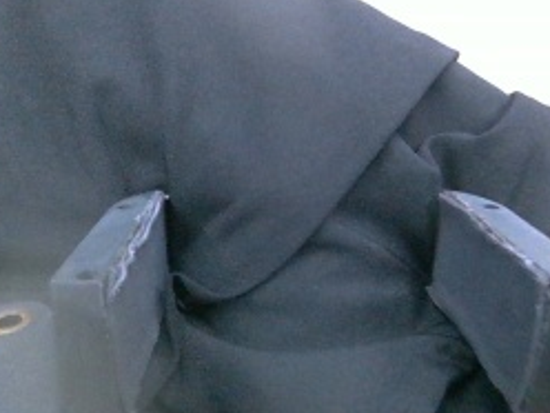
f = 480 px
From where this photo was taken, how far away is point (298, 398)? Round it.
9 centimeters
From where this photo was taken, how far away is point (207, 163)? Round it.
10 centimeters
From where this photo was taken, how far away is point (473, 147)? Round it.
11 centimeters
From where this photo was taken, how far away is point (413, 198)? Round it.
10 centimeters
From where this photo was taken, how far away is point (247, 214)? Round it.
10 centimeters
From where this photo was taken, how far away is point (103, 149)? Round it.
10 centimeters
